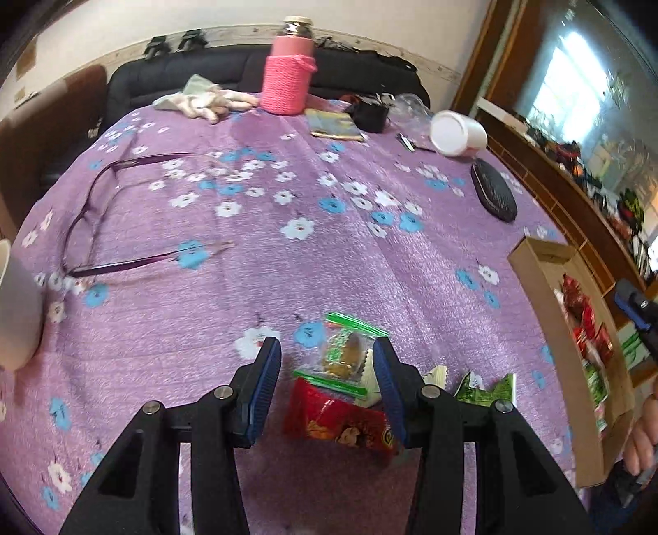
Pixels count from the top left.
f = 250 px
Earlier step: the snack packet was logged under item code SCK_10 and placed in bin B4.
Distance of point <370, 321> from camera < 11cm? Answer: No
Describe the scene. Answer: A table covered with a purple floral cloth holds eyeglasses, a black mouse, a pink bottle, white cups and several small snack packets. A cardboard box with more wrapped snacks sits at the right edge. Two black gripper jaws reach in from the bottom, and part of another person's hand is visible at the right.
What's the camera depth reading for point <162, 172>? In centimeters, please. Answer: 22.0cm
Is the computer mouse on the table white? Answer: No, the mouse is black.
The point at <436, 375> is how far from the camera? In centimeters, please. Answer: 13.4cm
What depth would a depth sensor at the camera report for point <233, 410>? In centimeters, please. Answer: 7.1cm
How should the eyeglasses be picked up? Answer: Gently by the frame, without touching the lenses.
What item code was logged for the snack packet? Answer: SCK_10
